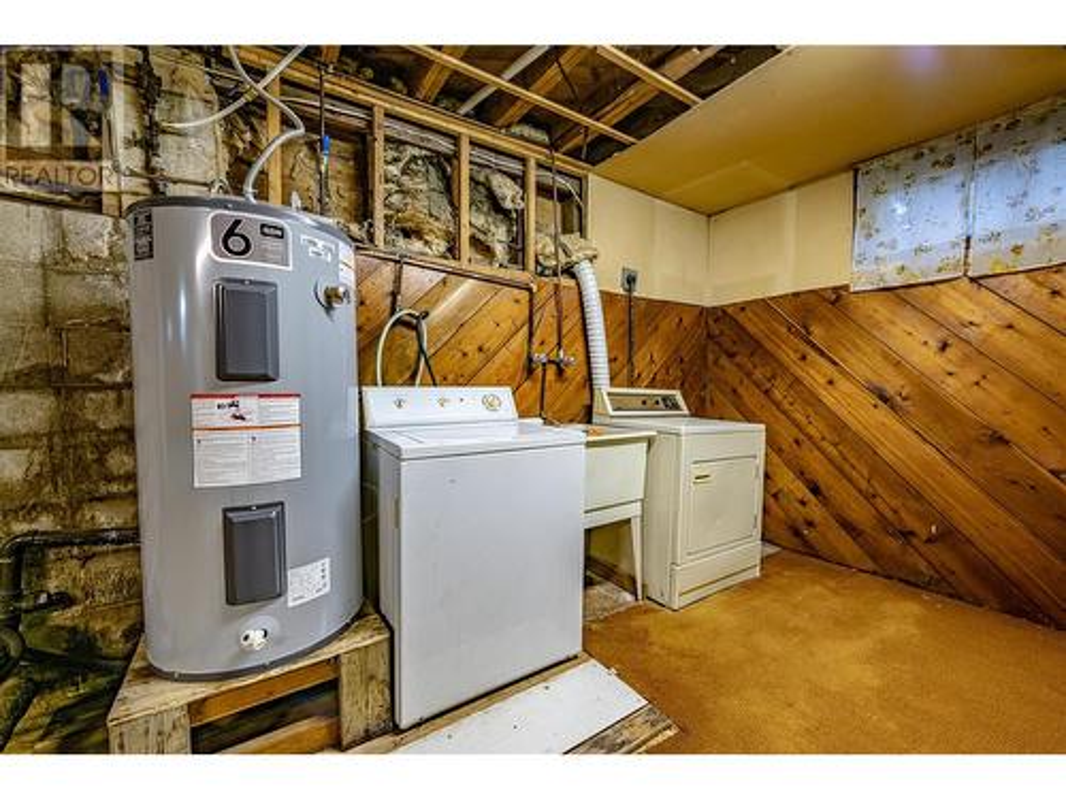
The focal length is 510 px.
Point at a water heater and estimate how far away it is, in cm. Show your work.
Position in the image: (244, 431)
Edges: (235, 201), (248, 670)
Size in the image = √((248 − 235)² + (670 − 201)²) = 469 px
Physical size ≈ 114.3 cm
Distance = focal length × physical size ÷ size in the image = 510 × 114.3 ÷ 469 = 124.3 cm
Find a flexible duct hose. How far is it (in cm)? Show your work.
Position in the image: (593, 324)
Edges: (585, 261), (602, 386)
Size in the image = √((602 − 585)² + (386 − 261)²) = 126 px
Physical size ≈ 65.6 cm
Distance = focal length × physical size ÷ size in the image = 510 × 65.6 ÷ 126 = 265.5 cm
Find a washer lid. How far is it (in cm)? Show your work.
Position in the image: (472, 437)
Edges: (372, 439), (583, 435)
Size in the image = √((583 − 372)² + (439 − 435)²) = 211 px
Physical size ≈ 65.1 cm
Distance = focal length × physical size ÷ size in the image = 510 × 65.1 ÷ 211 = 157.4 cm
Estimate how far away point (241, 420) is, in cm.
123.2
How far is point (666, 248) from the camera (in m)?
3.070
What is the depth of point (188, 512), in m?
1.219
